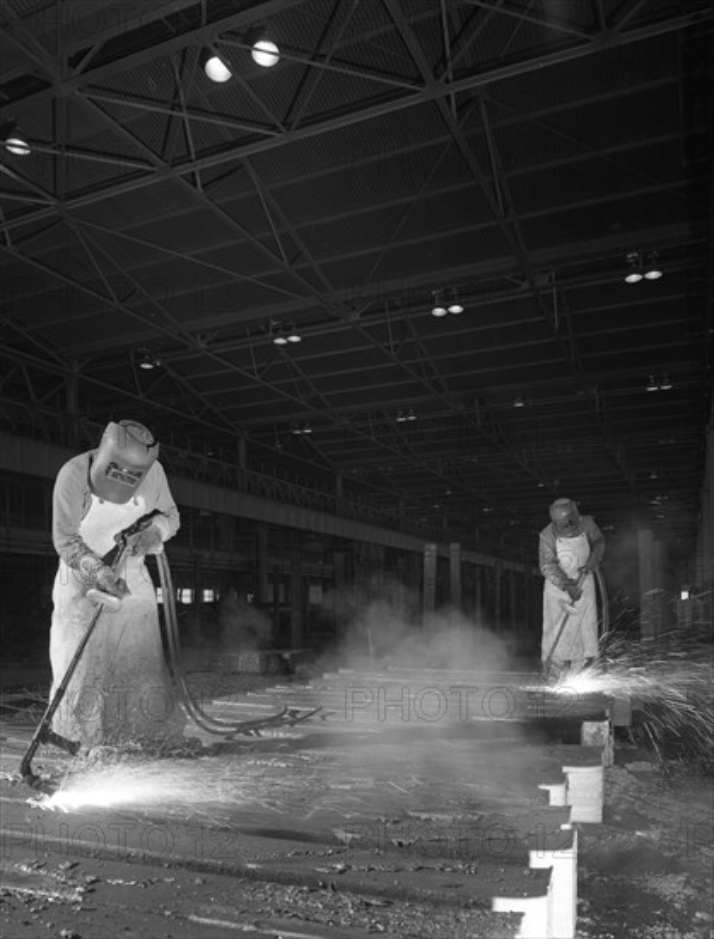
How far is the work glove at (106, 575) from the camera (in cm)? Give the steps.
Edge pixels: (82, 558), (127, 595)
True span ≈ 27.5 cm
Span in the image = √((127 - 82)² + (595 - 558)²) = 58 px
Focal length ≈ 790 px
Depth = focal length × true span / span in the image = 790 × 27.5 / 58 = 374.6 cm
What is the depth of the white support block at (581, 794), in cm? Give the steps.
Edge pixels: (583, 766), (583, 824)
True span ≈ 33.9 cm
Span in the image = 824 - 766 = 58 px
Depth = focal length × true span / span in the image = 790 × 33.9 / 58 = 461.7 cm
